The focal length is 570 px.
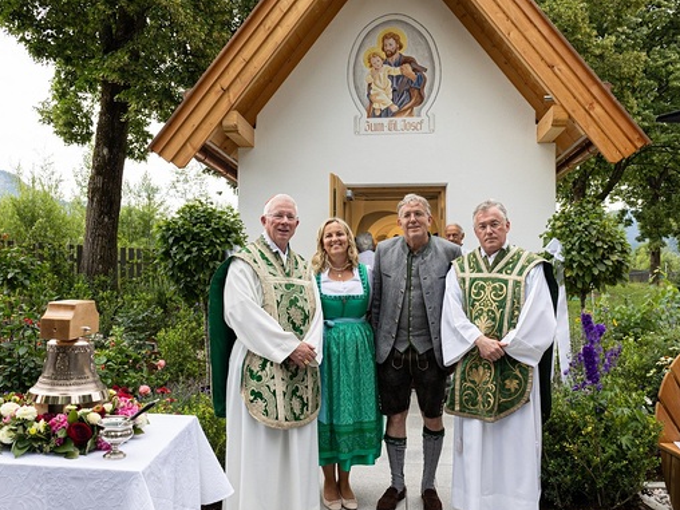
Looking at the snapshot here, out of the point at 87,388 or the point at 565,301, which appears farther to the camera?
the point at 565,301

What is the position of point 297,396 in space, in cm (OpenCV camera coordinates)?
(-24, 82, 330)

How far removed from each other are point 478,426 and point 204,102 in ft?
12.8

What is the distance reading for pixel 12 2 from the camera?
9.38 metres

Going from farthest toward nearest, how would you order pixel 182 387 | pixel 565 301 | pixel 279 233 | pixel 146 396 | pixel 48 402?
pixel 182 387 → pixel 146 396 → pixel 565 301 → pixel 279 233 → pixel 48 402

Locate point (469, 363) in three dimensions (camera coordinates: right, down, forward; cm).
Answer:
(80, 67, 351)

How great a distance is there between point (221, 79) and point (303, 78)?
1.15 meters

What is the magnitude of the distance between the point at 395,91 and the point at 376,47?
0.52 metres

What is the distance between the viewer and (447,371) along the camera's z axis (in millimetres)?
3637

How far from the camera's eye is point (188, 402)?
519 centimetres

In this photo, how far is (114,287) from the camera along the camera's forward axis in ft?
34.4

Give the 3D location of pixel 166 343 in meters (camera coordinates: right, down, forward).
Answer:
(-2.09, 1.07, 6.92)

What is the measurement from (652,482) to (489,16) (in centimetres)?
427

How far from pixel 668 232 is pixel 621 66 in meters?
7.67

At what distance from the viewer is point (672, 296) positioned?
24.8 ft

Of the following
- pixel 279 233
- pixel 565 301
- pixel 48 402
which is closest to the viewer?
pixel 48 402

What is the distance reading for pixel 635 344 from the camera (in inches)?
228

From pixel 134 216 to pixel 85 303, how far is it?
1860cm

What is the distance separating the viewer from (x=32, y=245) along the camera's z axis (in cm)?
1040

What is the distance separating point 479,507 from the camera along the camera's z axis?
3.41 m

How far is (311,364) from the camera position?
131 inches

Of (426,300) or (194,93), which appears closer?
(426,300)

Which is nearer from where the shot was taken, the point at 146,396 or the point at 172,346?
the point at 146,396
